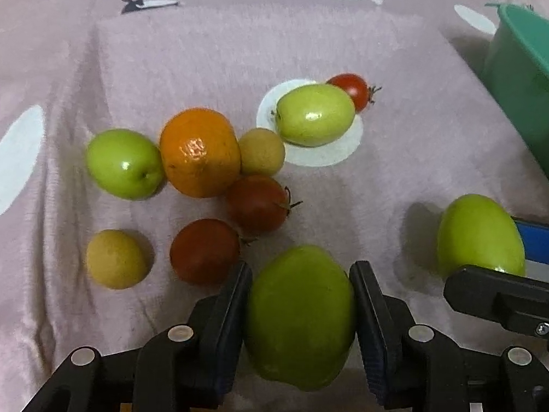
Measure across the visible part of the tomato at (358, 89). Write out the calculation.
Actual size ≈ 2.6 cm
Endpoints: (343, 74), (371, 103)
Size in the image = √((371 − 343)² + (103 − 74)²) = 40 px
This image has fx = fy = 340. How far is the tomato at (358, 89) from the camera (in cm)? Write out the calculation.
Depth = focal length × actual size / size in the image = 340 × 2.6 / 40 = 22.1 cm
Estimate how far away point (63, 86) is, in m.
0.157
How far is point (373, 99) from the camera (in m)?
0.224
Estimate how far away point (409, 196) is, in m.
0.184
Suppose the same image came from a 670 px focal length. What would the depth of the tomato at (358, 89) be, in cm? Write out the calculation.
Depth = focal length × actual size / size in the image = 670 × 2.6 / 40 = 43.5 cm
